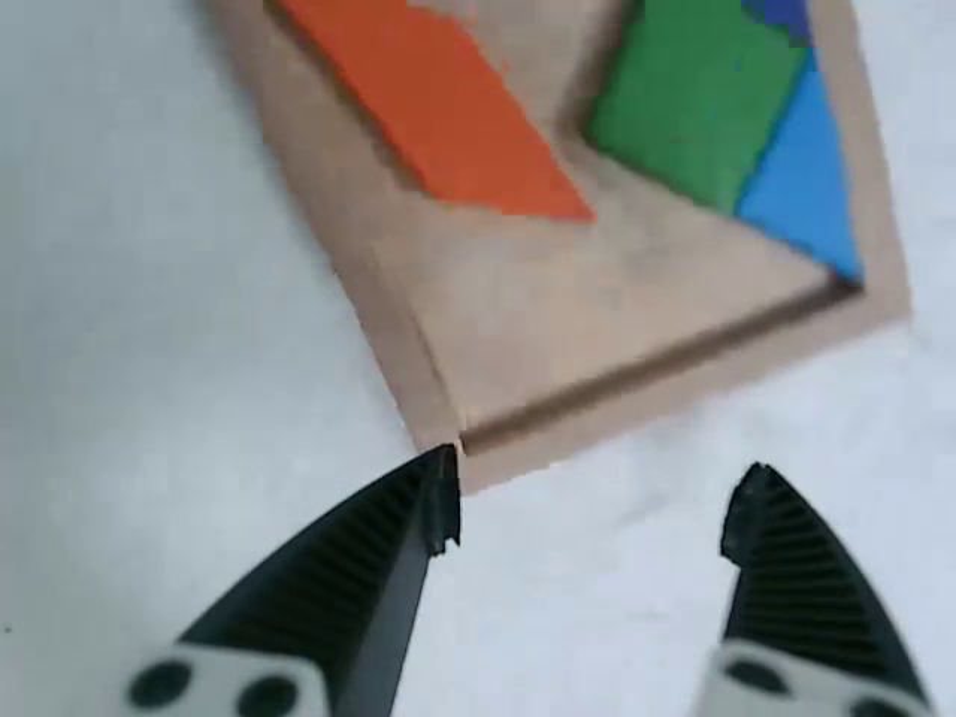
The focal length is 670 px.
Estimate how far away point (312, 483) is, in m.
0.162
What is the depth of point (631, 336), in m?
0.160
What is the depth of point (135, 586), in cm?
16.5
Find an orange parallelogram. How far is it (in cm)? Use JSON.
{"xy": [410, 63], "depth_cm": 13.6}
